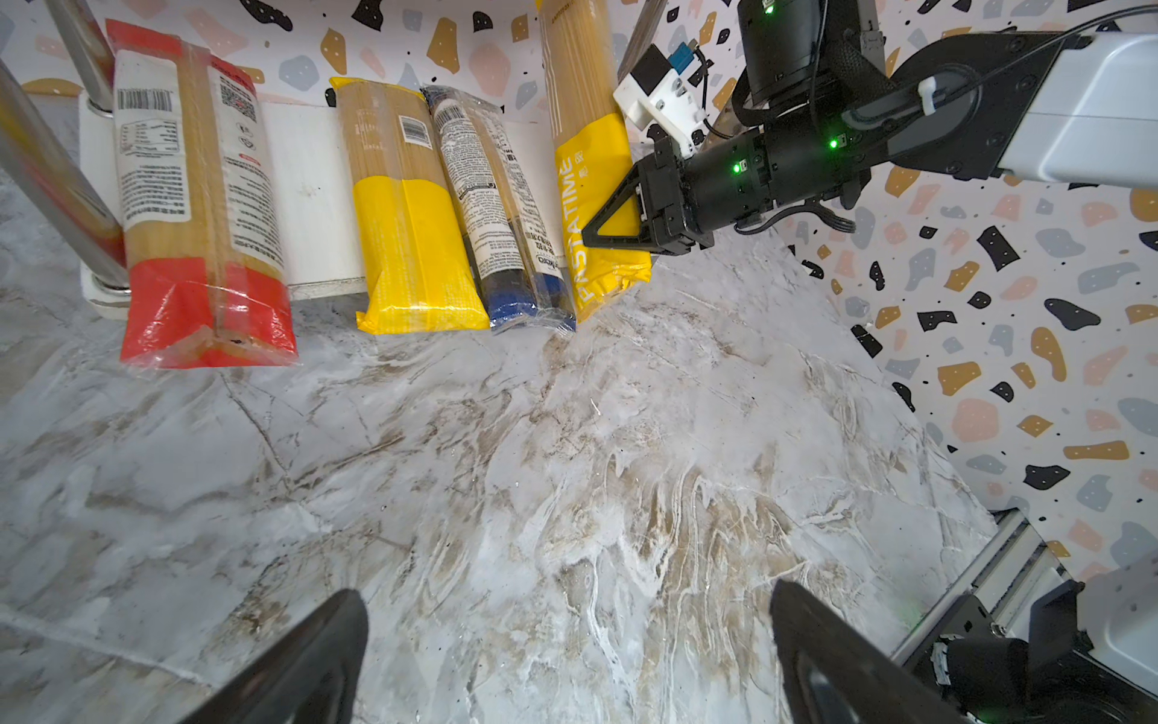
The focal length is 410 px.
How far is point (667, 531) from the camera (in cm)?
36.9
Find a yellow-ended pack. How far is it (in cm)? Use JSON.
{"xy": [424, 295], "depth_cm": 29.0}
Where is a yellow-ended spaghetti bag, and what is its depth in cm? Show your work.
Pixel: (593, 152)
Opposite edges: (556, 161), (629, 149)
Apparent span = sqrt((629 - 556)^2 + (161 - 149)^2) = 74 px
True span ≈ 7.1 cm
Depth = focal length * true span / apparent span = 410 * 7.1 / 74 = 39.3 cm
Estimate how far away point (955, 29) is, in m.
0.53
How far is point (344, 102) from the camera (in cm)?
36.5
